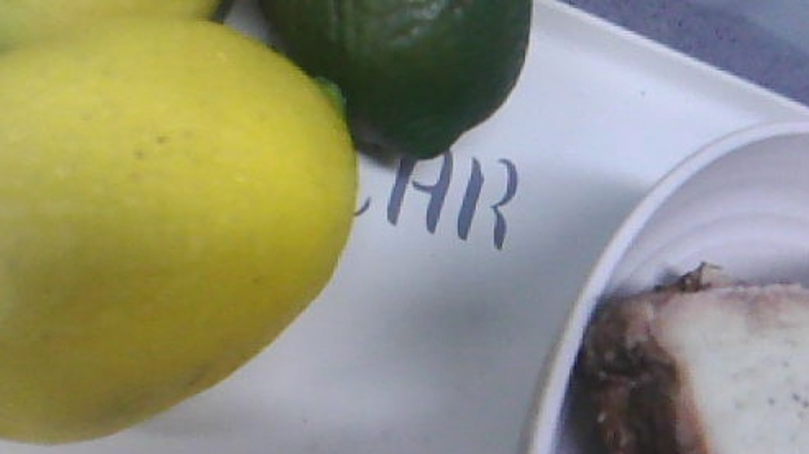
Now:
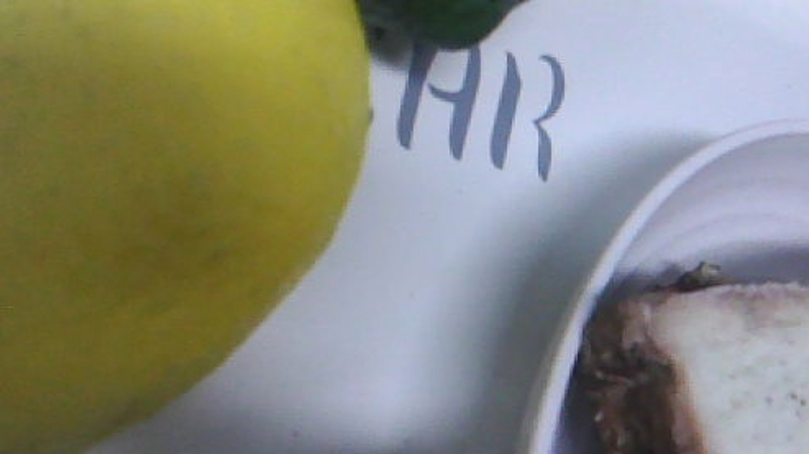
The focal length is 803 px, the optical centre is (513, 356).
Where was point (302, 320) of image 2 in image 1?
[313, 346]
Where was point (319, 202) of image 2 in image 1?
[322, 255]
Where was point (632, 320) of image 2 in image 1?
moved
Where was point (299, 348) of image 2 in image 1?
[310, 366]
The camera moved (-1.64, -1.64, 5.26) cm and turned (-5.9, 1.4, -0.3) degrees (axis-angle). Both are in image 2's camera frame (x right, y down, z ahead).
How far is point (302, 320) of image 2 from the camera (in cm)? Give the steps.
Same point in image 1: (313, 346)
Lens distortion: small
Without the rotation = (313, 346) rotated by (5.9, -1.4, 0.3) degrees = (291, 261)
Shift in y = 261 - 320 = -59 px
Pixels from centre = 261 - 356 = -95 px
Depth = (focal length * move down - pixels from centre * move ahead) / shift = (803 * (-1.64) - (-95) * 5.26) / (-59) = (-1316.92 - (-499.7)) / (-59) = -817.22 / (-59) = 13.9 cm
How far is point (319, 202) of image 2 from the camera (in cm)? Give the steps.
Same point in image 1: (322, 255)
Lens distortion: small
Without the rotation = (322, 255) rotated by (5.9, -1.4, 0.3) degrees = (298, 168)
Shift in y = 168 - 202 = -34 px
Pixels from centre = 168 - 356 = -188 px
Depth = (focal length * move down - pixels from centre * move ahead) / shift = (803 * (-1.64) - (-188) * 5.26) / (-34) = (-1316.92 - (-988.88)) / (-34) = -328.04 / (-34) = 9.6 cm
